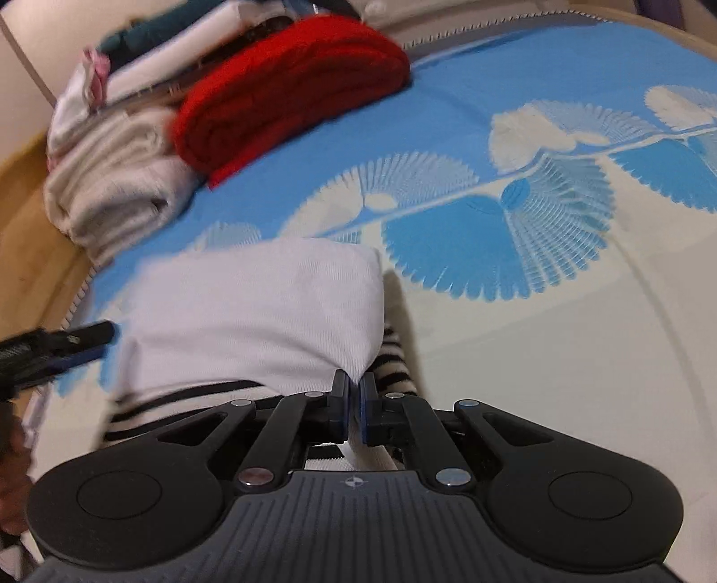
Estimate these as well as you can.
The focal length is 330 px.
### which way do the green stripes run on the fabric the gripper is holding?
The stripes on that fabric are black and white, not green.

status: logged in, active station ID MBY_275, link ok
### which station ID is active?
MBY_275

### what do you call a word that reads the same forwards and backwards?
It's called a palindrome.

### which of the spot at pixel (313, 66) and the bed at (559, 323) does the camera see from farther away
The spot at pixel (313, 66).

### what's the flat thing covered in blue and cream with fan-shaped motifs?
a bedsheet

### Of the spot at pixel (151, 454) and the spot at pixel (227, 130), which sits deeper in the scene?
The spot at pixel (227, 130).

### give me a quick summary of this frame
A black gripper is pinching a piece of clothing on a patterned bed, with a pile of folded laundry behind it and part of another gripper at the left.

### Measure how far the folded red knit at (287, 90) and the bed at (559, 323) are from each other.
About 0.670 meters.

